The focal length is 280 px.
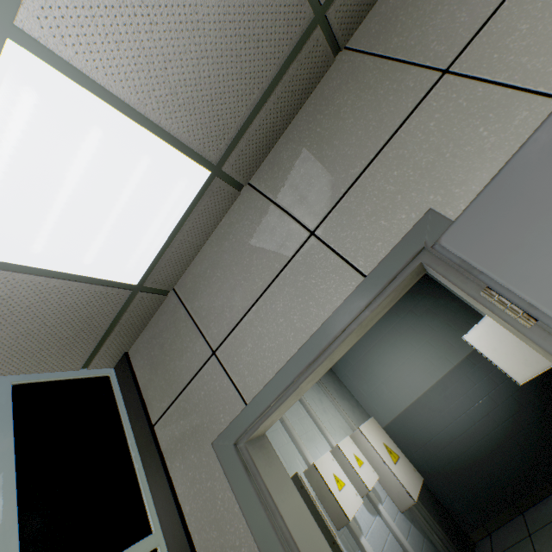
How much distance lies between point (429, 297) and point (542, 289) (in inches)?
155

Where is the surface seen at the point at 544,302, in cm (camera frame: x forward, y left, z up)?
(89, -87, -9)

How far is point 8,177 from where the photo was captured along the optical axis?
1198 millimetres

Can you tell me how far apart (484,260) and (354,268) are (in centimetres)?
52

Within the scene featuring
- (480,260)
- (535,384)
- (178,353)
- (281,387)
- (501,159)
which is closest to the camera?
(480,260)

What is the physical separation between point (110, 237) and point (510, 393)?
4974 mm

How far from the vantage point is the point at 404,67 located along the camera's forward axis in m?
1.44

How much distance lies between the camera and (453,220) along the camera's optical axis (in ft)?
3.87

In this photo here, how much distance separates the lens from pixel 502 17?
4.02 feet

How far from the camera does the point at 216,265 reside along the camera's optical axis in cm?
196

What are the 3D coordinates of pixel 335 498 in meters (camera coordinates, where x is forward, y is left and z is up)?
(2.47, -0.53, -1.99)

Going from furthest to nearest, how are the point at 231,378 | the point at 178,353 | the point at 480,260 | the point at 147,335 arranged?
1. the point at 147,335
2. the point at 178,353
3. the point at 231,378
4. the point at 480,260

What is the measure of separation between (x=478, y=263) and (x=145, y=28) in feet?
5.31

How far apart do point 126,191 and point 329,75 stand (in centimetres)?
141

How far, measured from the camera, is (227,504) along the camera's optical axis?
153 cm

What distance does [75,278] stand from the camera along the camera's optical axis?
1683 mm

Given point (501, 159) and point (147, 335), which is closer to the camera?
point (501, 159)

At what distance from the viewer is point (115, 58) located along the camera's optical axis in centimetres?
115

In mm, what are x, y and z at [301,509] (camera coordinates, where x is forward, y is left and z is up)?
(1438, -133, -1215)

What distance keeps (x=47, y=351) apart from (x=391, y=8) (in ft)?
9.93

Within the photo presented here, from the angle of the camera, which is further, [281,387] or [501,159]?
[281,387]

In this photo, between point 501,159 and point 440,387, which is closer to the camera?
point 501,159

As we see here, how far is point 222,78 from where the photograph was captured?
56.1 inches
